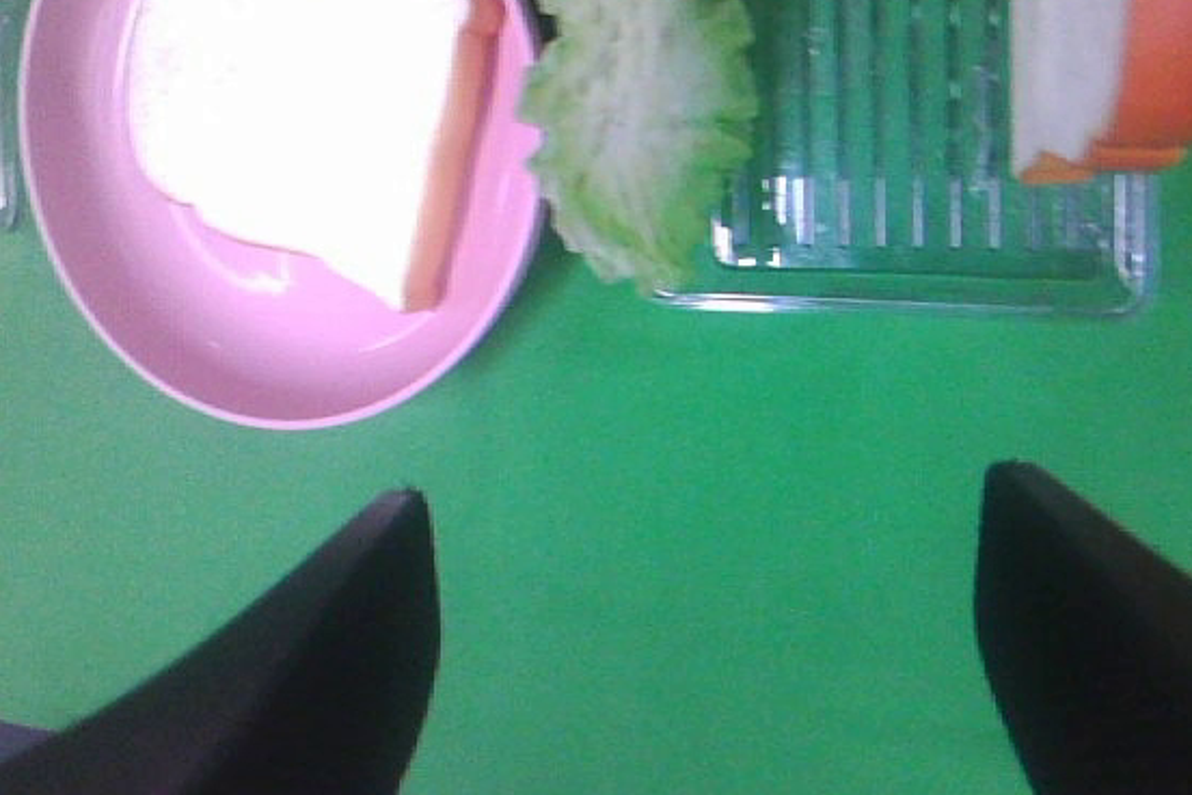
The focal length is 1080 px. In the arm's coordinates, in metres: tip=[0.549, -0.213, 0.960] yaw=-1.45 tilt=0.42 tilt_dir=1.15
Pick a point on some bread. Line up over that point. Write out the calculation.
Bread: pixel (305, 91)
Spot straight below the gripper: (929, 278)
Error right in the picture ~ -0.203 m
Error up in the picture ~ 0.053 m
Picture right, in the arm's axes = (cos(yaw), sin(yaw)) = (cos(-1.45), sin(-1.45)) = (0.121, -0.993)
Picture up, in the arm's axes = (-sin(yaw), cos(yaw)) = (0.993, 0.121)
Move = error right * picture right + error up * picture up = -0.203 * (0.121, -0.993) + 0.053 * (0.993, 0.121) = (0.028, 0.208) m
Goal = tip + move = (0.549, -0.213) + (0.028, 0.208) = (0.577, -0.005) m
Length of the move = sqrt(0.028**2 + 0.208**2) = 0.210 m
Lined up to begin with (within 0.02 m)? 0.210 >= 0.02, so no
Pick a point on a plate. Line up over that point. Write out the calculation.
Plate: pixel (247, 333)
Spot straight below the gripper: (929, 278)
Error right in the picture ~ -0.242 m
Error up in the picture ~ -0.034 m
Picture right, in the arm's axes = (cos(yaw), sin(yaw)) = (cos(-1.45), sin(-1.45)) = (0.121, -0.993)
Picture up, in the arm's axes = (-sin(yaw), cos(yaw)) = (0.993, 0.121)
Move = error right * picture right + error up * picture up = -0.242 * (0.121, -0.993) + (-0.034) * (0.993, 0.121) = (-0.063, 0.236) m
Goal = tip + move = (0.549, -0.213) + (-0.063, 0.236) = (0.486, 0.023) m
Length of the move = sqrt((-0.063)**2 + 0.236**2) = 0.244 m
Lined up to begin with (within 0.02 m)? 0.244 >= 0.02, so no
